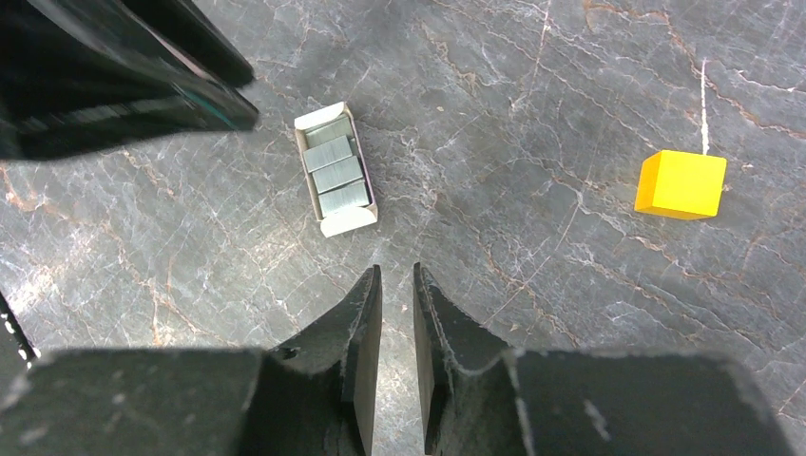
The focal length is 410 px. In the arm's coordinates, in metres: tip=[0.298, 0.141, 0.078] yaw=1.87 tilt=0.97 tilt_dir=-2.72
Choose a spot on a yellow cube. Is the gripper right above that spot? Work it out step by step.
Yellow cube: at (681, 180)
Spot straight below the gripper: (421, 270)
Offset right in the picture ≈ 0.115 m
Offset up in the picture ≈ 0.040 m
Picture right, in the arm's axes = (cos(yaw), sin(yaw)) = (cos(1.87), sin(1.87)) = (-0.295, 0.956)
Picture up, in the arm's axes = (-sin(yaw), cos(yaw)) = (-0.956, -0.295)
Move = offset right × picture right + offset up × picture up = 0.115 × (-0.295, 0.956) + 0.040 × (-0.956, -0.295) = (-0.072, 0.098) m
Target = tip + move = (0.298, 0.141) + (-0.072, 0.098) = (0.226, 0.239) m
Length of the move = √((-0.072)² + 0.098²) = 0.122 m
Lined up (within 0.02 m)? 0.122 ≥ 0.02, so no
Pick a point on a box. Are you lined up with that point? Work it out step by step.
Box: at (320, 125)
Spot straight below the gripper: (421, 270)
Offset right in the picture ≈ -0.053 m
Offset up in the picture ≈ 0.078 m
Picture right, in the arm's axes = (cos(yaw), sin(yaw)) = (cos(1.87), sin(1.87)) = (-0.295, 0.956)
Picture up, in the arm's axes = (-sin(yaw), cos(yaw)) = (-0.956, -0.295)
Move = offset right × picture right + offset up × picture up = -0.053 × (-0.295, 0.956) + 0.078 × (-0.956, -0.295) = (-0.059, -0.074) m
Target = tip + move = (0.298, 0.141) + (-0.059, -0.074) = (0.239, 0.067) m
Length of the move = √((-0.059)² + (-0.074)²) = 0.095 m
Lined up (within 0.02 m)? 0.095 ≥ 0.02, so no
